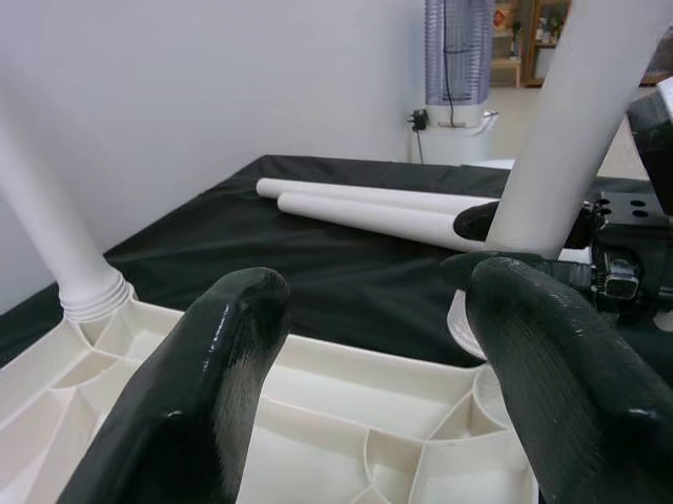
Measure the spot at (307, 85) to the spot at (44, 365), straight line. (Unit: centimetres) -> 69.1 cm or so.
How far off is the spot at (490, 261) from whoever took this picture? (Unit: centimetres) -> Maybe 9.6 cm.
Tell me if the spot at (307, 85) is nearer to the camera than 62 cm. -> No.
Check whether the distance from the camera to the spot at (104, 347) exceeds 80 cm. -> No.
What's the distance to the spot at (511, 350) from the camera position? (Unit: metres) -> Depth: 0.079 m.
